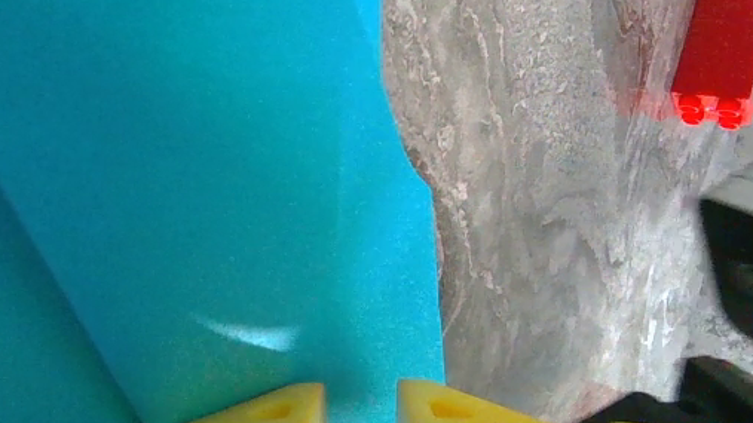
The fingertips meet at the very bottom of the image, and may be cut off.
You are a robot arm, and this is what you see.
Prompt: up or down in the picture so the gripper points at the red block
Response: Up.

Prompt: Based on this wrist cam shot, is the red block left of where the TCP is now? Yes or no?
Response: No.

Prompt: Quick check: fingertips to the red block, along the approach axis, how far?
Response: 196 millimetres.

